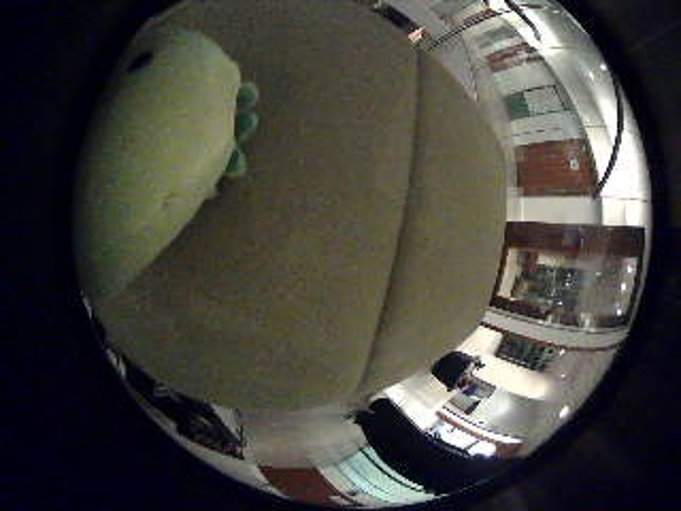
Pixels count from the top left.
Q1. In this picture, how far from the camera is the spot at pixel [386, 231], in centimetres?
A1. 17

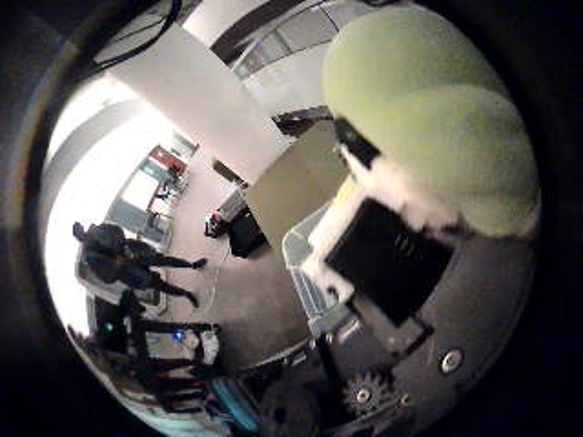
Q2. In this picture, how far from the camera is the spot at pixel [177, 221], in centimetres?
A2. 359

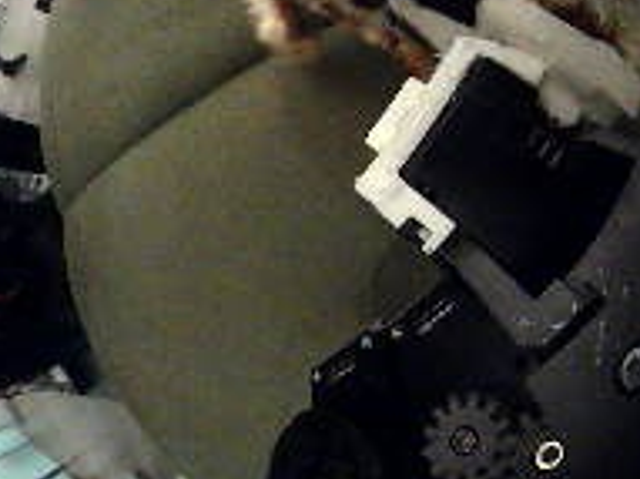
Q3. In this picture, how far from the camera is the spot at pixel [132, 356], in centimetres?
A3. 14

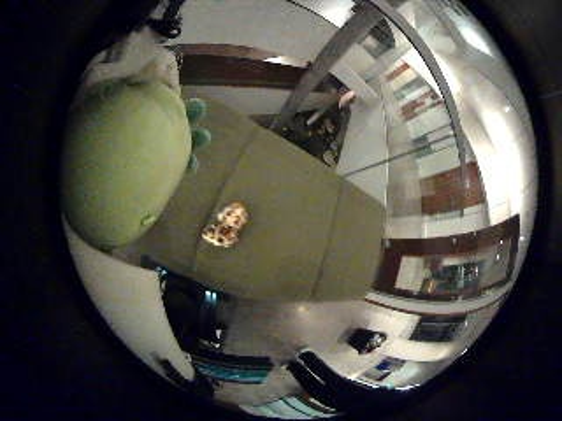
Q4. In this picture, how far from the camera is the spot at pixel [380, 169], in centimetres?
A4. 242

